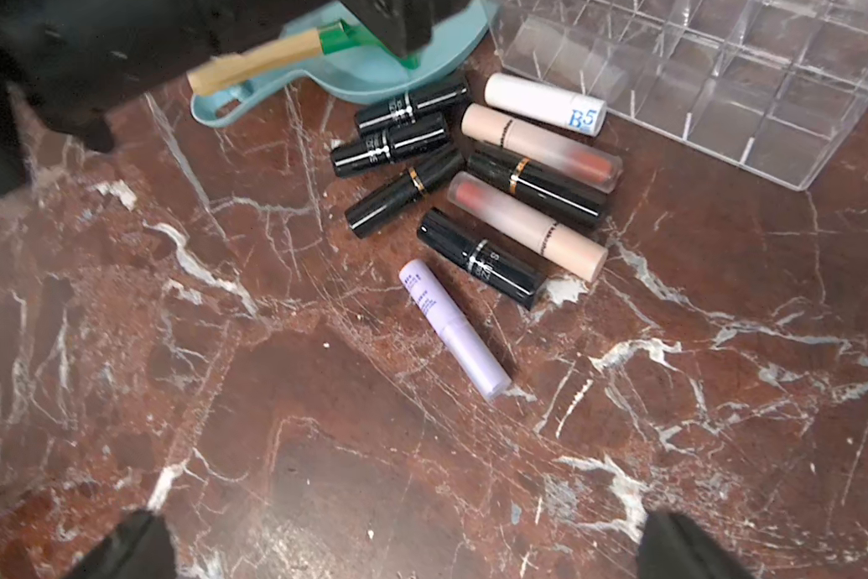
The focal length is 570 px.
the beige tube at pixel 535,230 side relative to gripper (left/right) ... right
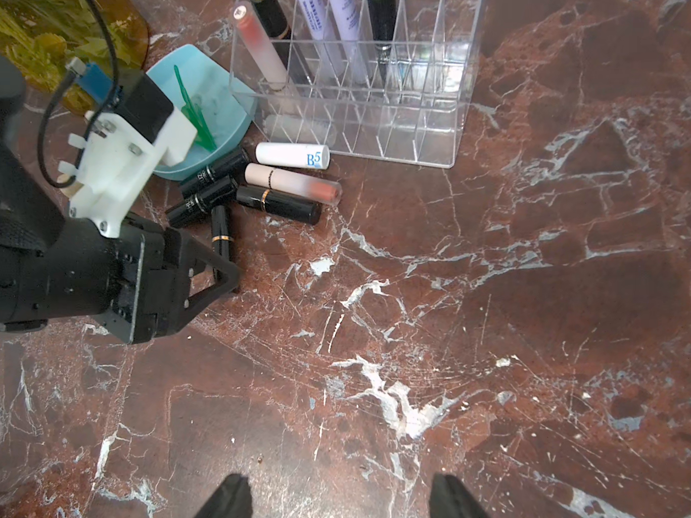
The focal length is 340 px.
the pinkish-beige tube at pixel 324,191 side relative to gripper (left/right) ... left
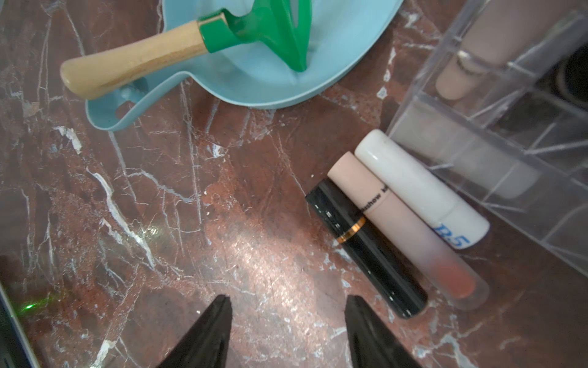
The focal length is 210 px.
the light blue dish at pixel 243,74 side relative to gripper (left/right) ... left
